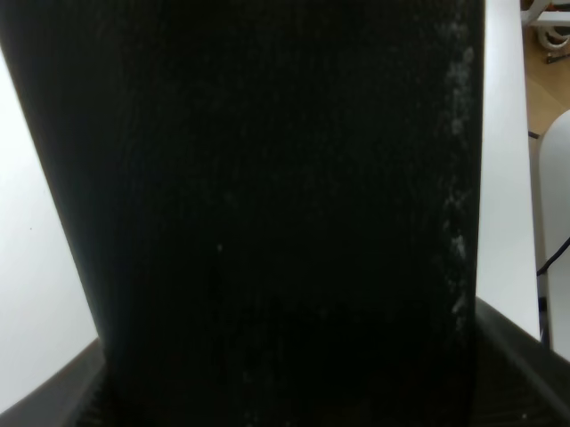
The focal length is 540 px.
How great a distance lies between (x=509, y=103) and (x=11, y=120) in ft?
1.115

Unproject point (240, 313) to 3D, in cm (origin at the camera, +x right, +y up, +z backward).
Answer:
(-0.7, -1.5, -8.2)

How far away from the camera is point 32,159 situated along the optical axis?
1.225ft

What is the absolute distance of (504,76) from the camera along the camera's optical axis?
36.7 centimetres

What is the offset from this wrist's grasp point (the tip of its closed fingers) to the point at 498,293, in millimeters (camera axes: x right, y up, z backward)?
(125, -20, -213)

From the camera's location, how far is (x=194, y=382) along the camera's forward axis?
83mm

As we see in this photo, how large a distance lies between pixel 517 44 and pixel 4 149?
14.05 inches

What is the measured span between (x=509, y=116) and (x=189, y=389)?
0.335 metres

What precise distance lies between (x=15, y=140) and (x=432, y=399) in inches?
14.66

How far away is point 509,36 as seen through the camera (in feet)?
1.225

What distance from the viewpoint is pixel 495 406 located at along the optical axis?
75mm

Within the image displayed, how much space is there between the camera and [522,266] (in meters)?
0.336

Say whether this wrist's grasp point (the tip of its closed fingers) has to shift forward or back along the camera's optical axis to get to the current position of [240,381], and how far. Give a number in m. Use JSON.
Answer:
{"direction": "back", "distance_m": 0.036}

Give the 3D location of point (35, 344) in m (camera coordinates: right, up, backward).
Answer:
(-0.158, -0.082, -0.343)

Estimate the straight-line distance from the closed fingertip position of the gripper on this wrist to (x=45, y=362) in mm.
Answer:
276

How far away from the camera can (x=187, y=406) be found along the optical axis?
0.079 meters

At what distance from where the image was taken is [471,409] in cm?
7.6

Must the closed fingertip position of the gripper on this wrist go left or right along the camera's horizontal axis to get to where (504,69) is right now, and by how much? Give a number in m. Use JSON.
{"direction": "right", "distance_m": 0.142}

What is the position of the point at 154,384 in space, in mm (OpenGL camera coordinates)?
(-20, -26, -82)

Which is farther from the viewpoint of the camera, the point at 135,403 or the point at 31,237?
the point at 31,237

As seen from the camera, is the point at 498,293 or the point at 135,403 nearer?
the point at 135,403

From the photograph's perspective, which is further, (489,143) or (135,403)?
(489,143)

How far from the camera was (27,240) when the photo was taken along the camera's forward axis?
0.360 m
